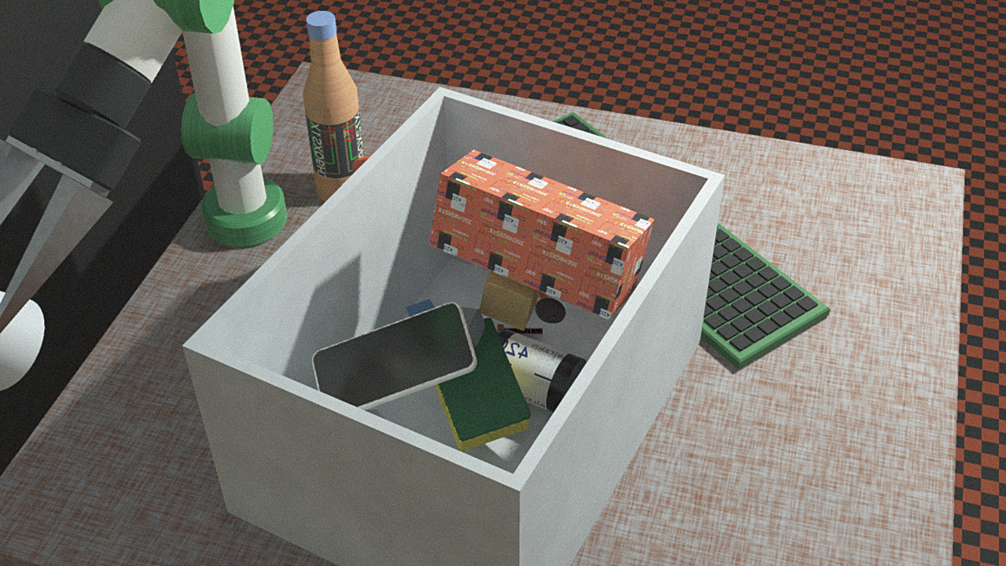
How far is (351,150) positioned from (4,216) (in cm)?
53.4

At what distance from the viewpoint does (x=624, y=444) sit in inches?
43.74

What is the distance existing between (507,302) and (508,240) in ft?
0.204

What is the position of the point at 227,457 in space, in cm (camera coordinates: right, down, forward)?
(-23.6, 15.0, 105.1)

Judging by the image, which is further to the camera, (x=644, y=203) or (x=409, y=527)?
(x=644, y=203)

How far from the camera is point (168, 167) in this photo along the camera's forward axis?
5.800 ft

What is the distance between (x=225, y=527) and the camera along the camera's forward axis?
110.6cm

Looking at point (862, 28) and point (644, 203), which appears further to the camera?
point (862, 28)

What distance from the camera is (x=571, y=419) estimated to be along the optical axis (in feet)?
3.028

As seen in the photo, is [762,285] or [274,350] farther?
[762,285]

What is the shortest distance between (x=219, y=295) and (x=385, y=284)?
0.687 ft

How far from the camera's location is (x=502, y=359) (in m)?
1.141

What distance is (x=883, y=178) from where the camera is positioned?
1461 mm

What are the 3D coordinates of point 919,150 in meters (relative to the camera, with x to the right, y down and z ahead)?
(0.951, -0.302, 2.801)

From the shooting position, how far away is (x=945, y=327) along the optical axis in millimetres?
1281

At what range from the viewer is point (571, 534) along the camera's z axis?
104.4 cm

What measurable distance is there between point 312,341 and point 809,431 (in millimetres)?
482
